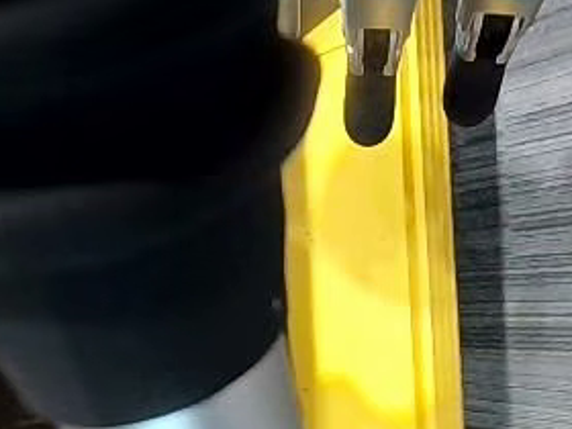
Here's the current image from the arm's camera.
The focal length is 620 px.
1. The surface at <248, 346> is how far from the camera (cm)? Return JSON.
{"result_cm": 8.8}
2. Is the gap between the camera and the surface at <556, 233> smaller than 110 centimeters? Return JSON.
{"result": true}
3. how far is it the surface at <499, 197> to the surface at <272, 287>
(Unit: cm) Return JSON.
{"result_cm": 60.7}
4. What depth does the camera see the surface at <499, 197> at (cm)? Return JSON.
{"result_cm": 65.1}
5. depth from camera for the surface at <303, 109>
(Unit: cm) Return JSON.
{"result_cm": 7.0}
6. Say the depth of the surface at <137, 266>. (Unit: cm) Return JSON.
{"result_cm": 6.8}
